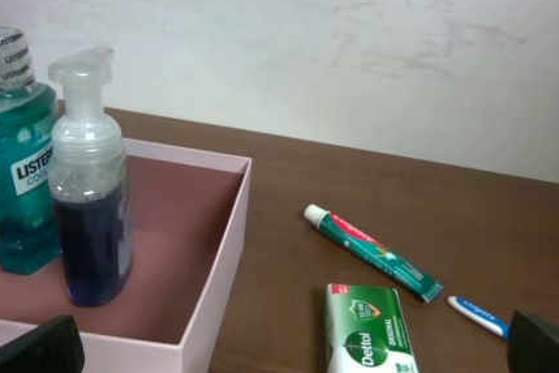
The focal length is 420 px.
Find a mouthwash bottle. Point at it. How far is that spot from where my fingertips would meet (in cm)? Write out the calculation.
Where the fingertips would meet: at (283, 339), depth: about 9.5 cm
Mouthwash bottle: at (8, 118), depth: about 26.6 cm
Forward = object depth - fingertip depth = 26.6 - 9.5 = 17.1 cm
Right of the fingertips: about -17.4 cm
Down from the fingertips: about -7.6 cm
Straight-line distance = sqrt(forward^2 + right^2 + down^2) = sqrt(17.1^2 + (-17.4)^2 + (-7.6)^2) = 25.6 cm
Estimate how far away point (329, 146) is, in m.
0.622
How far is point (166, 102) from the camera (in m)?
0.628
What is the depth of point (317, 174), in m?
0.541
